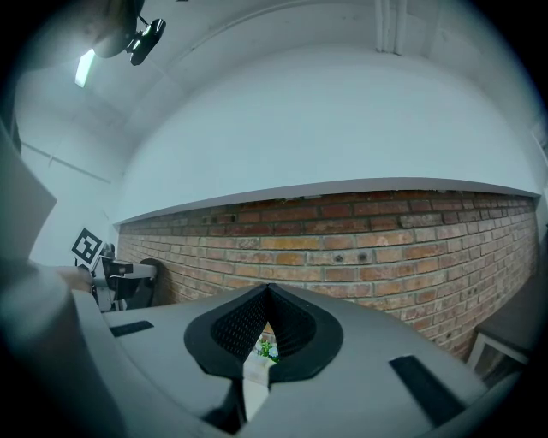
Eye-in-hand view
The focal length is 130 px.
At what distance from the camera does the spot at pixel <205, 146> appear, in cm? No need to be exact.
58 cm.

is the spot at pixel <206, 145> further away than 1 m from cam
No.

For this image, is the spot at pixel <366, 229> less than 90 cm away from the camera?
Yes.

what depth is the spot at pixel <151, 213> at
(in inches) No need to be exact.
That's 28 in.

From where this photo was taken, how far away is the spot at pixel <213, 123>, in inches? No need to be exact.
I'd say 24 in.

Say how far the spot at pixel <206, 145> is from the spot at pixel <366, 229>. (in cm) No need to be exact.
I get 82 cm.

